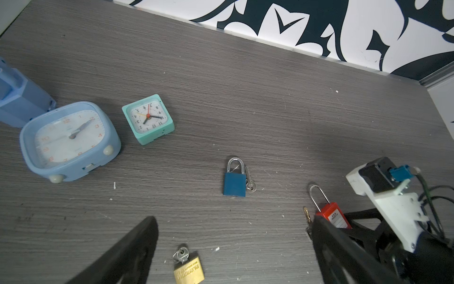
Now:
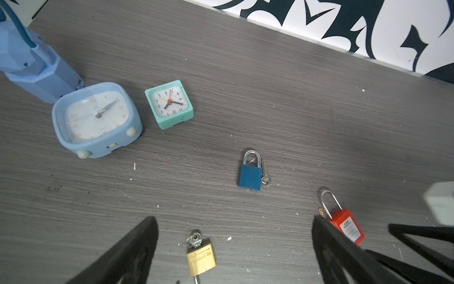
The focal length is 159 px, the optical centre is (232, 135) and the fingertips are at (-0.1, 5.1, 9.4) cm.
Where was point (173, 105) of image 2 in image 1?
[153, 119]
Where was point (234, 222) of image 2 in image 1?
[221, 231]
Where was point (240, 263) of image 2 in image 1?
[230, 273]
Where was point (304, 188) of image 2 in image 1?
[288, 190]
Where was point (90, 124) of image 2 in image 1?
[63, 146]
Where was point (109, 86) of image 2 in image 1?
[83, 105]
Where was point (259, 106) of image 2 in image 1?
[240, 113]
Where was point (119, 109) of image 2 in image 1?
[94, 128]
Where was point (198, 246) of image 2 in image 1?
[185, 261]
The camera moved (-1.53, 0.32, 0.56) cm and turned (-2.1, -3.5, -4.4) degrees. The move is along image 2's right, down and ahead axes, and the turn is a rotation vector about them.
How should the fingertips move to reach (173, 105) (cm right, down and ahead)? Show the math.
In image 1: (153, 119)
Lens distortion: small
With the camera's turn undone = (153, 119) rotated by (2.1, 3.5, 4.4) degrees = (166, 108)
Parallax in x = 166 - 173 = -7 px, too small to triangulate
Depth by eye ≈ 26.0 cm
Right of the camera ≈ -9.7 cm
Down from the camera ≈ -4.7 cm
From the fingertips = (right, down, depth) - fingertips = (-9.7, -4.7, 26.0) - (-0.1, 5.1, 9.4) = (-9.6, -9.8, 16.6) cm
Between the fingers? no
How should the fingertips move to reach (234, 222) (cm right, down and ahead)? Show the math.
In image 1: (221, 231)
Lens distortion: small
With the camera's turn undone = (221, 231) rotated by (2.1, 3.5, 4.4) degrees = (224, 222)
Parallax in x = 224 - 234 = -10 px
Pixels from centre = 224 - 232 = -8 px
Depth = (focal length × move right - pixels from centre × move ahead) / parallax = (159 × (-1.53) - (-8) × 0.56) / (-10) = (-243.27 - (-4.48)) / (-10) = -238.79 / (-10) = 23.9 cm
Right of the camera ≈ 0.3 cm
Down from the camera ≈ 12.2 cm
From the fingertips = (right, down, depth) - fingertips = (0.3, 12.2, 23.9) - (-0.1, 5.1, 9.4) = (0.4, 7.1, 14.5) cm
Between the fingers? no
